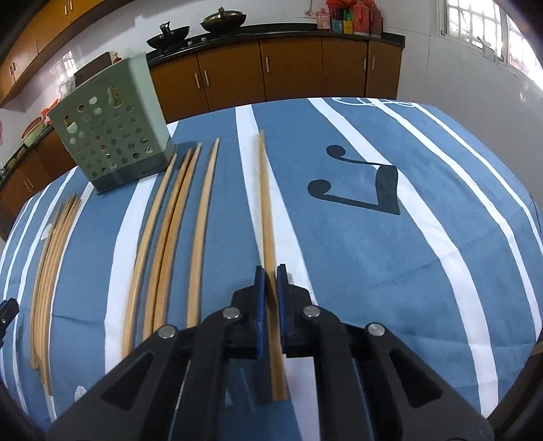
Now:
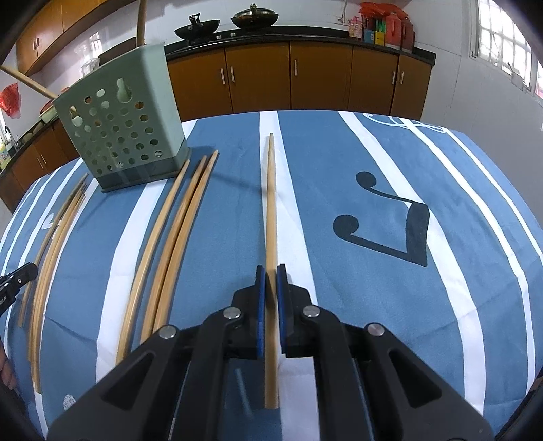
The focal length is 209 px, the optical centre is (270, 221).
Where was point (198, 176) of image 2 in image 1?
[185, 167]
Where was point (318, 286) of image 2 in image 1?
[300, 239]
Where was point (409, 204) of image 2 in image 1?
[377, 166]
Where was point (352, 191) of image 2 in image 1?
[324, 160]
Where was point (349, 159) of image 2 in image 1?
[319, 136]
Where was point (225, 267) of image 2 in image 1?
[217, 233]
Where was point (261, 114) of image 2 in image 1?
[237, 108]
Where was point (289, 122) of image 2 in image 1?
[263, 113]
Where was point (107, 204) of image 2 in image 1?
[103, 203]
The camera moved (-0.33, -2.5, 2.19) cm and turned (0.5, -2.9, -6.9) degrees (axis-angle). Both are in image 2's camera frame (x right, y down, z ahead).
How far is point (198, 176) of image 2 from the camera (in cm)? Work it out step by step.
Match in image 1: (185, 167)
Lens distortion: too large to triangulate
Depth by eye ≈ 19.6 cm
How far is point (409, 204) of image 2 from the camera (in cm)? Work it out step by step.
Match in image 1: (377, 166)
Lens distortion: too large to triangulate
Depth by eye ≈ 16.6 cm
